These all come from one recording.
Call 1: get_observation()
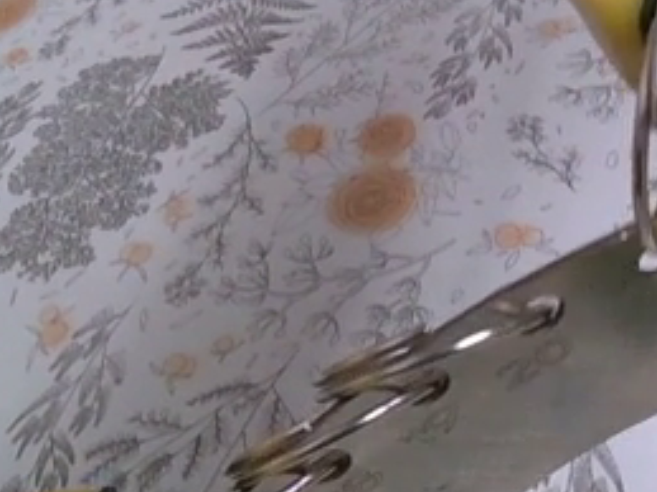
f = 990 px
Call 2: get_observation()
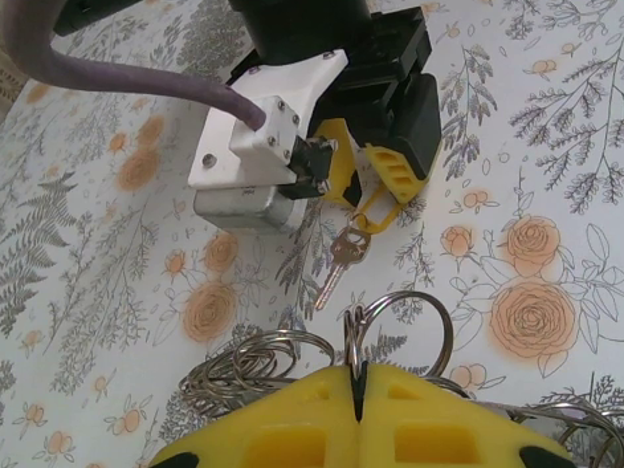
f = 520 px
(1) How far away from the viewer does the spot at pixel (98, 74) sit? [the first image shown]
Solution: The distance between the camera and the spot at pixel (98, 74) comes out to 0.547 m.
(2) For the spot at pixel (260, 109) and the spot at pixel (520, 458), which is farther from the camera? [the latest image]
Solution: Of the pair the spot at pixel (260, 109) and the spot at pixel (520, 458), the one farther out is the spot at pixel (260, 109).
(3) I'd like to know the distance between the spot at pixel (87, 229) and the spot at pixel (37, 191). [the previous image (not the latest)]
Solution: Measured in 3D, the distance from the spot at pixel (87, 229) to the spot at pixel (37, 191) is 0.045 m.
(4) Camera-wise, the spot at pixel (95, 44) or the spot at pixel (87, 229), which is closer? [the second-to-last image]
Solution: Looking at the spot at pixel (95, 44) and the spot at pixel (87, 229), the camera sits closer to the spot at pixel (87, 229).
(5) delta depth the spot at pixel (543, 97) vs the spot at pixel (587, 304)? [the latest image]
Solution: The camera's distance to the spot at pixel (543, 97) is greater than its distance to the spot at pixel (587, 304) by 0.061 m.
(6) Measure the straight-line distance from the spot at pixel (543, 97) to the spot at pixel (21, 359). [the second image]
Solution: Measured point to point, the spot at pixel (543, 97) and the spot at pixel (21, 359) are 0.405 m apart.
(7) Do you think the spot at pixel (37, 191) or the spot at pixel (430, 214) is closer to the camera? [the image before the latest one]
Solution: In the comparison between the spot at pixel (37, 191) and the spot at pixel (430, 214), the closer to the camera is the spot at pixel (430, 214).
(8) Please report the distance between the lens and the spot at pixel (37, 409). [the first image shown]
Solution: Seen from the camera, the spot at pixel (37, 409) lies at a depth of 0.403 m.
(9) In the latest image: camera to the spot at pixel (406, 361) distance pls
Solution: From where the picture was taken, the spot at pixel (406, 361) is about 0.261 m away.
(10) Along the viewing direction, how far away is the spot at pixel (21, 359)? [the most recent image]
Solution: The distance from the camera to the spot at pixel (21, 359) is 0.399 m.
